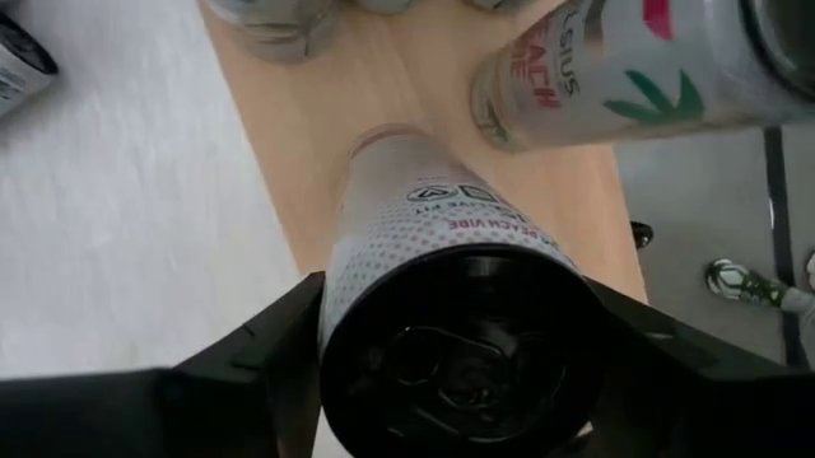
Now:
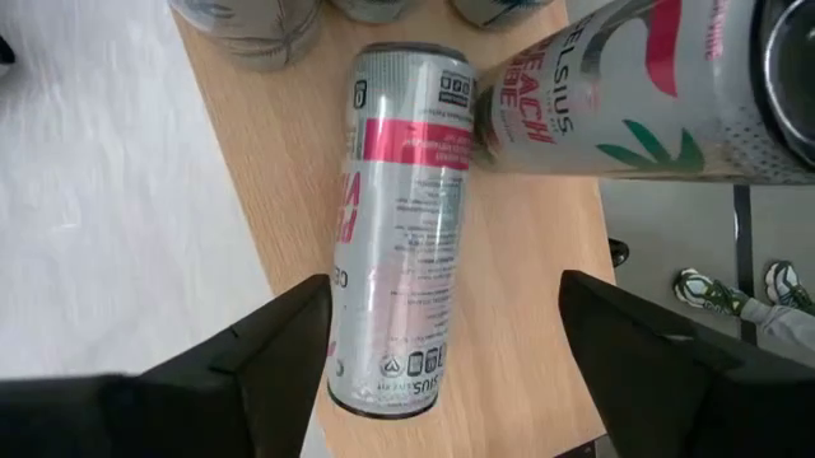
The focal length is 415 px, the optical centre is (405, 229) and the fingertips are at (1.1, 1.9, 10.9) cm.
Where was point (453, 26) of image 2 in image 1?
[465, 12]
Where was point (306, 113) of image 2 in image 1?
[327, 105]
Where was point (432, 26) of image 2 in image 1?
[444, 14]
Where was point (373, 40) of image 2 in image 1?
[388, 31]
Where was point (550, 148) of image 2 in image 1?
[559, 112]
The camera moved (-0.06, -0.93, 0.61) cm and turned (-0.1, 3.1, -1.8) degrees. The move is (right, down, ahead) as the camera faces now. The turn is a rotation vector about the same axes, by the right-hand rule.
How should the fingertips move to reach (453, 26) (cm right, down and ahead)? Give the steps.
In image 1: (465, 12)
Lens distortion: small
Without the rotation = (465, 12) rotated by (0.1, -3.1, 1.8) degrees = (449, 14)
Shift in y = 14 − 26 = -12 px
Pixels from centre = 14 − 229 = -215 px
Depth = (focal length × move down − pixels from centre × move ahead) ÷ shift = (415 × (-0.93) − (-215) × 0.61) ÷ (-12) = (-385.95 − (-131.15)) ÷ (-12) = -254.8 ÷ (-12) = 21.2 cm
Right of the camera = (x − centre x) × depth ÷ focal length = (453 − 405) × 21.2 ÷ 415 = 2.5 cm
Down from the camera = (y − centre y) × depth ÷ focal length = (26 − 229) × 21.2 ÷ 415 = -10.4 cm
From the fingertips = (right, down, depth) − fingertips = (2.5, -10.4, 21.2) − (1.1, 1.9, 10.9) = (1.4, -12.3, 10.3) cm
Between the fingers? no
